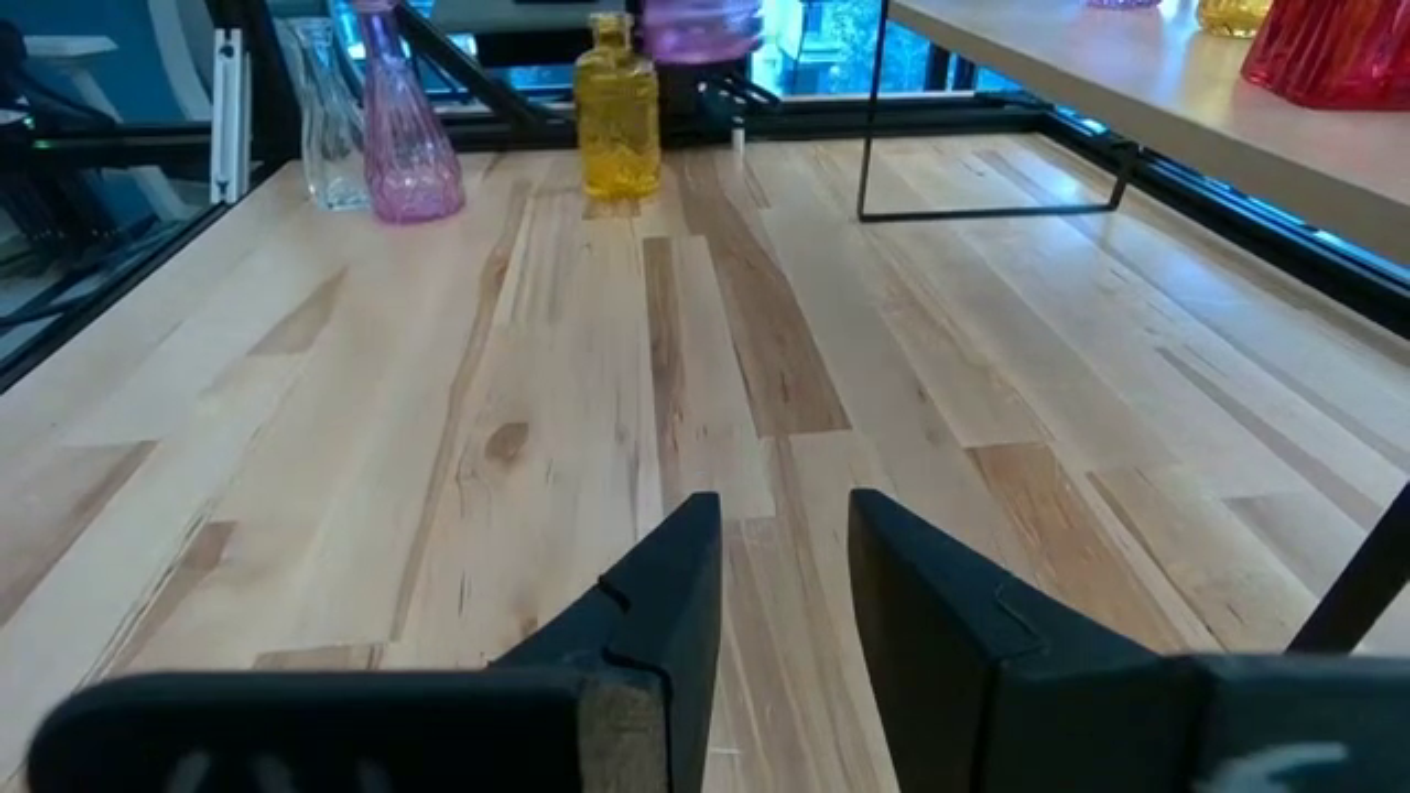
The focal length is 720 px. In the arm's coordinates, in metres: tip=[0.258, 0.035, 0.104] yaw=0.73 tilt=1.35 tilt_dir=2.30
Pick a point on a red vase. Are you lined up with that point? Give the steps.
Red vase: pixel (1329, 56)
Where the gripper would land, going straight down: below the image
Gap right in the image ≈ 0.173 m
Gap up in the image ≈ 0.153 m
Image right, in the arm's axes = (cos(yaw), sin(yaw)) = (cos(0.73), sin(0.73)) = (0.745, 0.667)
Image up, in the arm's axes = (-sin(yaw), cos(yaw)) = (-0.667, 0.745)
Move = gap right × image right + gap up × image up = 0.173 × (0.745, 0.667) + 0.153 × (-0.667, 0.745) = (0.027, 0.229) m
Goal = tip + move = (0.258, 0.035) + (0.027, 0.229) = (0.285, 0.264) m
Length of the move = √(0.027² + 0.229²) = 0.231 m
Lined up (within 0.02 m)? 0.231 ≥ 0.02, so no
